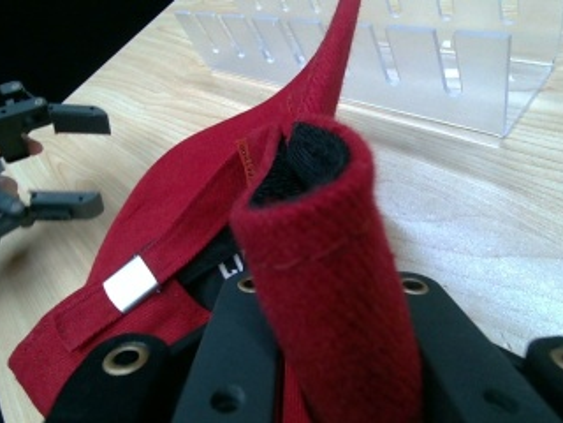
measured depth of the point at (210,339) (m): 0.064
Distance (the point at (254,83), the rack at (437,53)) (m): 0.190
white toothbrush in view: false
